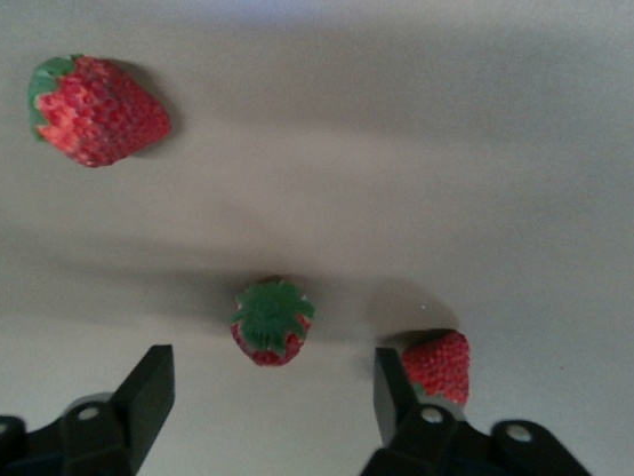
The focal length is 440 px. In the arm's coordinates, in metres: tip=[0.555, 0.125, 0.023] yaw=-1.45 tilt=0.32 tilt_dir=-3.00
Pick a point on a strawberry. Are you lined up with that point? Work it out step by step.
Strawberry: pixel (89, 109)
Spot straight below the gripper: (277, 364)
Offset right in the picture ≈ -0.048 m
Offset up in the picture ≈ 0.096 m
Picture right, in the arm's axes = (cos(yaw), sin(yaw)) = (cos(-1.45), sin(-1.45)) = (0.121, -0.993)
Picture up, in the arm's axes = (-sin(yaw), cos(yaw)) = (0.993, 0.121)
Move = offset right × picture right + offset up × picture up = -0.048 × (0.121, -0.993) + 0.096 × (0.993, 0.121) = (0.090, 0.059) m
New position = tip + move = (0.555, 0.125) + (0.090, 0.059) = (0.645, 0.184) m
Distance to move = √(0.090² + 0.059²) = 0.108 m
Lined up (within 0.02 m)? 0.108 ≥ 0.02, so no
